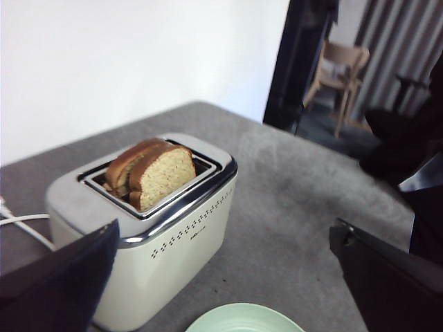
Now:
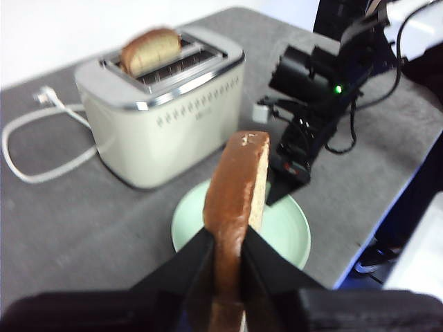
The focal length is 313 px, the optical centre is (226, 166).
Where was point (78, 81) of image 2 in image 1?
[50, 205]
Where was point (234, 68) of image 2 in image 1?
[228, 180]
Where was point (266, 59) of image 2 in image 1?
[236, 153]
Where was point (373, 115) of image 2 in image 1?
[348, 214]
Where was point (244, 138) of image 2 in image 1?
moved
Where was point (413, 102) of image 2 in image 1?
[379, 197]
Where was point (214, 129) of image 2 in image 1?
[204, 245]
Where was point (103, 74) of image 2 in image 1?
[82, 195]
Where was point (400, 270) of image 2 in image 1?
out of view
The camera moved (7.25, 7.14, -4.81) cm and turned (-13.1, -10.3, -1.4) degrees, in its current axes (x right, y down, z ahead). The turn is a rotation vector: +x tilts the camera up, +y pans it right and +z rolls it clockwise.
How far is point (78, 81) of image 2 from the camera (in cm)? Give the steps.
In image 1: (50, 205)
Lens distortion: small
Without the rotation = (50, 205) rotated by (13.1, 10.3, 1.4) degrees = (118, 129)
Parallax in y = 129 − 81 = 48 px
Pixels from centre = 129 − 166 = -37 px
Depth = (focal length × move down − pixels from centre × move ahead) / parallax = (313 × 7.14 − (-37) × (-4.81)) / 48 = (2234.82 − 177.97) / 48 = 2056.85 / 48 = 42.9 cm
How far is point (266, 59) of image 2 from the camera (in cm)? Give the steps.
In image 1: (236, 153)
Lens distortion: small
Without the rotation = (236, 153) rotated by (13.1, 10.3, 1.4) degrees = (296, 79)
Parallax in x = 296 − 266 = 30 px
Pixels from centre = 296 − 226 = 70 px
Depth = (focal length × move right − pixels from centre × move ahead) / parallax = (313 × 7.25 − 70 × (-4.81)) / 30 = (2269.25 − (-336.7)) / 30 = 2605.95 / 30 = 86.9 cm
